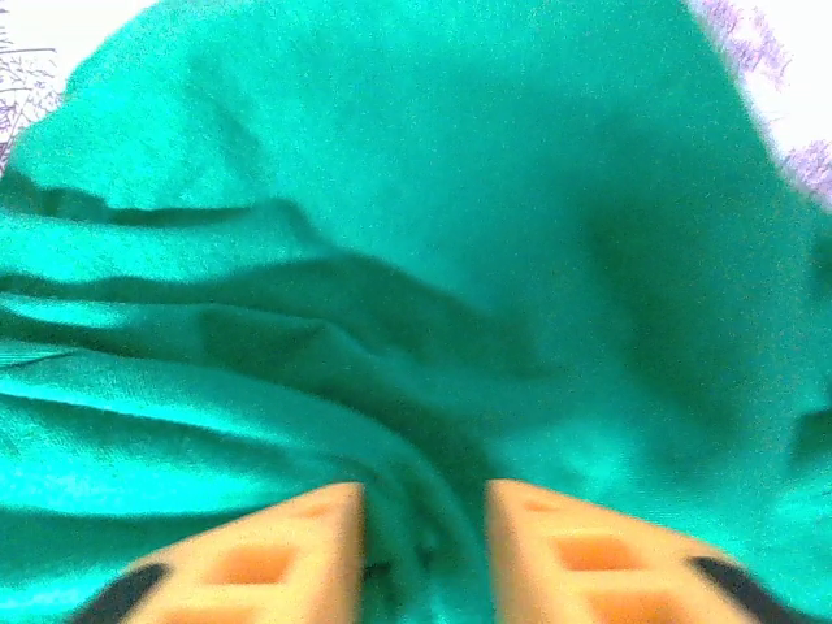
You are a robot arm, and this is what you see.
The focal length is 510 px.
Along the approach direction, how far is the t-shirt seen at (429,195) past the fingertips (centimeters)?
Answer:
5.8
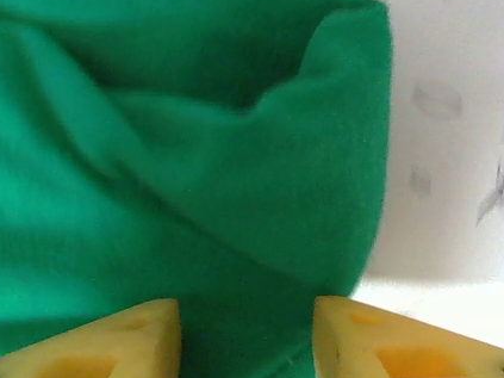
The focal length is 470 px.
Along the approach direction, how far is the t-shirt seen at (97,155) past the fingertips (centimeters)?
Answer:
1.2
